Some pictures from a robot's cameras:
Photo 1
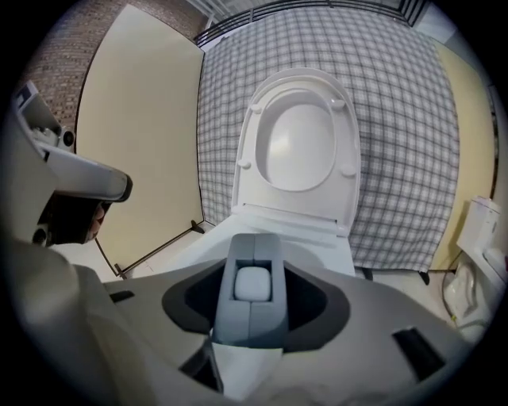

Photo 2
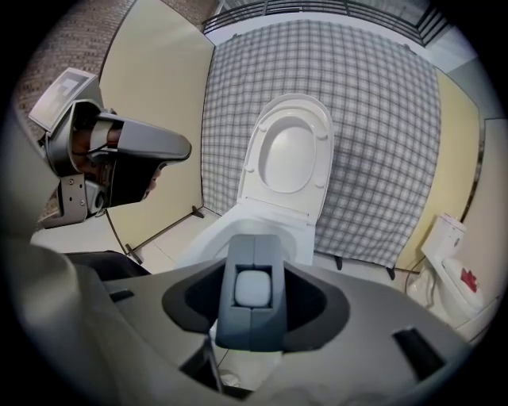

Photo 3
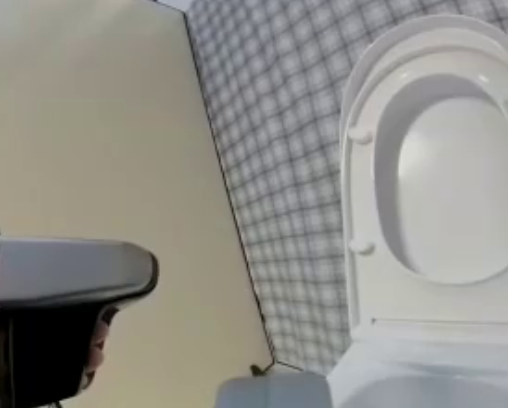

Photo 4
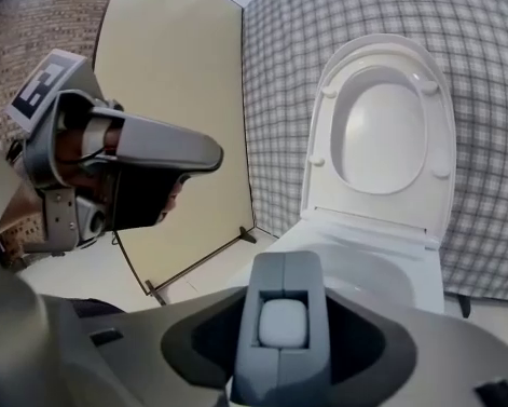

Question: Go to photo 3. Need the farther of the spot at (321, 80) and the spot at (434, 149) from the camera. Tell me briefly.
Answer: The spot at (321, 80) sits farther back.

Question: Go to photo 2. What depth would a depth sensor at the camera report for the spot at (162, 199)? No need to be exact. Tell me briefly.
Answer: Roughly 82 centimetres.

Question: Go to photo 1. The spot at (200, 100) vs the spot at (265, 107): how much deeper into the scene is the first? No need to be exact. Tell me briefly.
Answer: Looks like 49 centimetres.

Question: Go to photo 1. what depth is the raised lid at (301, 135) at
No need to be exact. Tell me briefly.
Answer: It's 34 centimetres away.

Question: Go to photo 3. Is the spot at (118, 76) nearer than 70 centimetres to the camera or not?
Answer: no

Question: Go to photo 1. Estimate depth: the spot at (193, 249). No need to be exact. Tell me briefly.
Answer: I'd say 25 centimetres.

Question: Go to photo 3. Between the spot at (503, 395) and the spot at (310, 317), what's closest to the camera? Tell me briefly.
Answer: The spot at (503, 395) is closer.

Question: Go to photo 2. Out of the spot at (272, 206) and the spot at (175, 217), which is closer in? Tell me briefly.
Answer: I'd say the spot at (272, 206).

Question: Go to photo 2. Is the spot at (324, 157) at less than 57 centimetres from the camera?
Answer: yes

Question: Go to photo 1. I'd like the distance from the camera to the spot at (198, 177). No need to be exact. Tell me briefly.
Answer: Looks like 104 centimetres.

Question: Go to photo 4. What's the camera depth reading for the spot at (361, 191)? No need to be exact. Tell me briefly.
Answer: Maybe 34 centimetres.

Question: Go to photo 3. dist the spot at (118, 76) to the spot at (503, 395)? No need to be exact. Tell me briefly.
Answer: Around 133 centimetres, point to point.

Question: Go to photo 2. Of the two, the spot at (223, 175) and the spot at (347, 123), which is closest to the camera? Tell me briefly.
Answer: The spot at (347, 123) sits closer.

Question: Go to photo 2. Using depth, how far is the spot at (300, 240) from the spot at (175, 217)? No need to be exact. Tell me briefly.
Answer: About 106 centimetres.

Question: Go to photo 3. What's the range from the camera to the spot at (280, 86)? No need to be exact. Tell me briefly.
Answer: Estimated at 93 centimetres.

